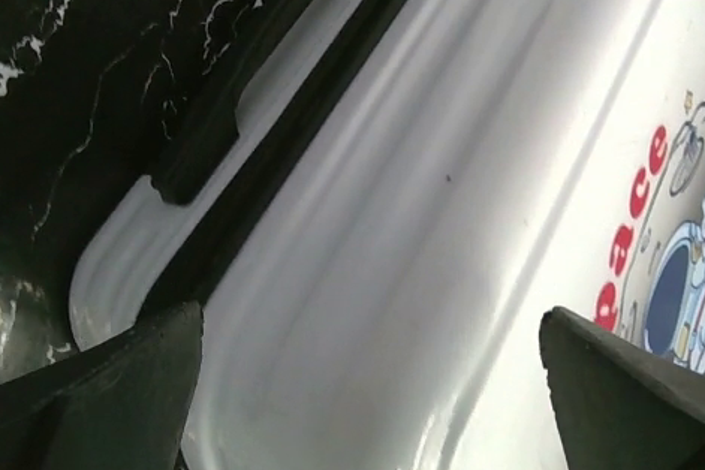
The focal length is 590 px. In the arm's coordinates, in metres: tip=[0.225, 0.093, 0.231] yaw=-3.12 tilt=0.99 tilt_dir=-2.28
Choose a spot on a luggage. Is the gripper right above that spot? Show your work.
Luggage: pixel (389, 370)
Where the gripper would land: (67, 214)
Offset right in the picture: about 0.017 m
Offset up in the picture: about -0.022 m
Picture right, in the arm's axes = (cos(yaw), sin(yaw)) = (cos(-3.12), sin(-3.12)) = (-1.000, -0.022)
Picture up, in the arm's axes = (-sin(yaw), cos(yaw)) = (0.022, -1.000)
Move = offset right * picture right + offset up * picture up = 0.017 * (-1.000, -0.022) + (-0.022) * (0.022, -1.000) = (-0.017, 0.022) m
New position = tip + move = (0.225, 0.093) + (-0.017, 0.022) = (0.208, 0.115) m
Length of the move = sqrt((-0.017)^2 + 0.022^2) = 0.028 m
Lined up (within 0.02 m)? 0.028 >= 0.02, so no
